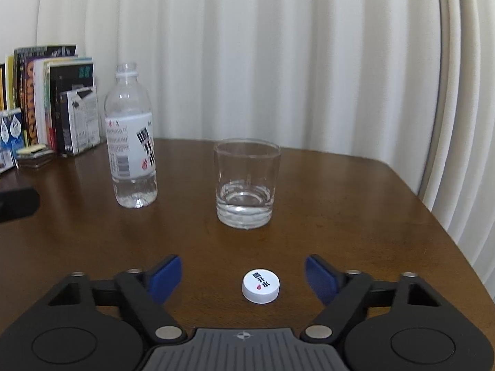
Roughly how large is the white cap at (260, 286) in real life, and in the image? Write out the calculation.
Actual size ≈ 2.8 cm
Endpoints: (241, 286), (279, 286)
Size in pixels = 279 - 241 = 38 px
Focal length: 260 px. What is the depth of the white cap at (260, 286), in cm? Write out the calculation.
Depth = focal length * actual size / size in pixels = 260 * 2.8 / 38 = 19.2 cm
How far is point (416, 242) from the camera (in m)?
0.255
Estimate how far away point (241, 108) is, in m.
0.613
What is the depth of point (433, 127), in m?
0.510
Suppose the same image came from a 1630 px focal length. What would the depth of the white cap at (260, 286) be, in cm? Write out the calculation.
Depth = focal length * actual size / size in pixels = 1630 * 2.8 / 38 = 120.1 cm
